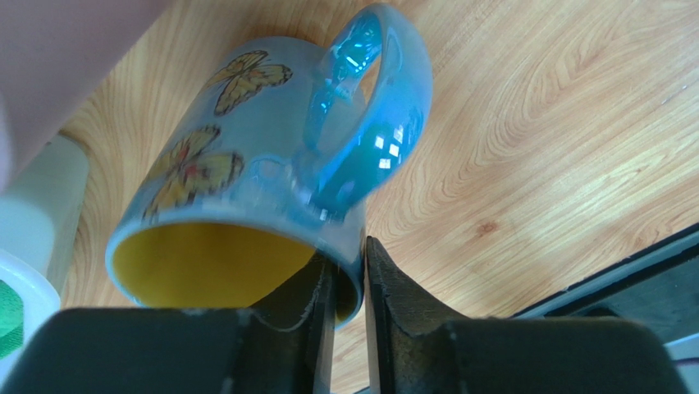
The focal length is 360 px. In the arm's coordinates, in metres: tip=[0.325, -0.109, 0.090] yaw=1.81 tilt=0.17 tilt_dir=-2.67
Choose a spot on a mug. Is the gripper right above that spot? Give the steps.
Mug: at (277, 156)
Where the gripper would land: (359, 137)
Offset right in the image ~ -0.022 m
Offset up in the image ~ 0.053 m, after correcting for the viewing angle (in raw pixels, the point is below the landing spot)
Image right, in the arm's axes = (cos(yaw), sin(yaw)) = (cos(1.81), sin(1.81)) = (-0.237, 0.972)
Image up, in the arm's axes = (-sin(yaw), cos(yaw)) = (-0.972, -0.237)
Move = offset right * image right + offset up * image up = -0.022 * (-0.237, 0.972) + 0.053 * (-0.972, -0.237) = (-0.046, -0.034) m
Goal = tip + move = (0.325, -0.109) + (-0.046, -0.034) = (0.279, -0.143) m
Length of the move = sqrt((-0.046)**2 + (-0.034)**2) = 0.057 m
Lined up (within 0.02 m)? 0.057 >= 0.02, so no
